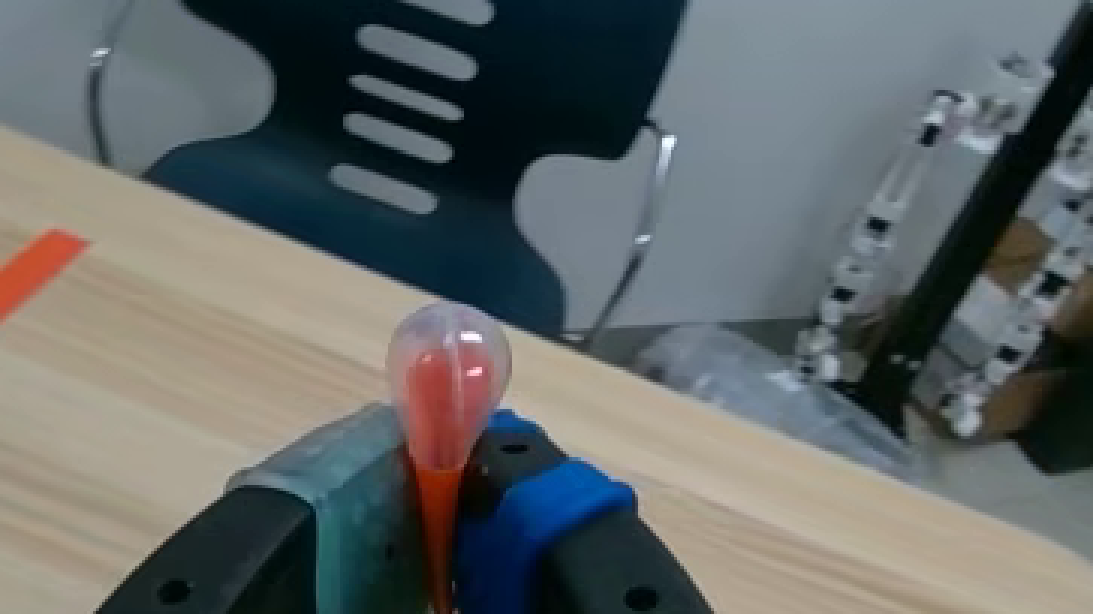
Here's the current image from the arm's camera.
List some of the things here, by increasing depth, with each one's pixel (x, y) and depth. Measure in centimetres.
1. clear plastic bag: [715, 365]; 173.4 cm
2. cardboard box: [1022, 242]; 184.5 cm
3. cardboard box: [1025, 395]; 195.1 cm

